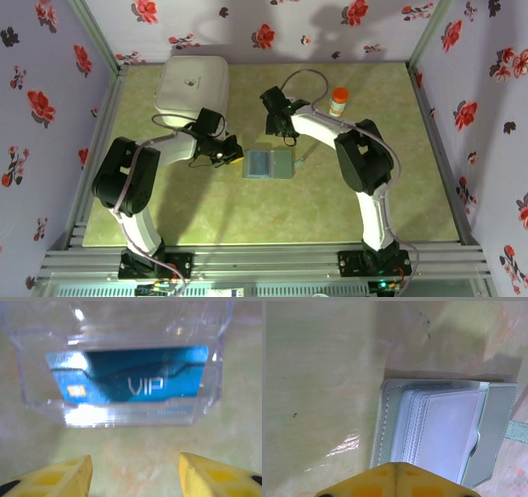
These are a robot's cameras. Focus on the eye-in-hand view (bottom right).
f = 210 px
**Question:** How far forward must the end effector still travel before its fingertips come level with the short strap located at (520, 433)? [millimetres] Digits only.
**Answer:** 106

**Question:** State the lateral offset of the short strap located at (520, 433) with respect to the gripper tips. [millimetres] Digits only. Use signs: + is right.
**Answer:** 129

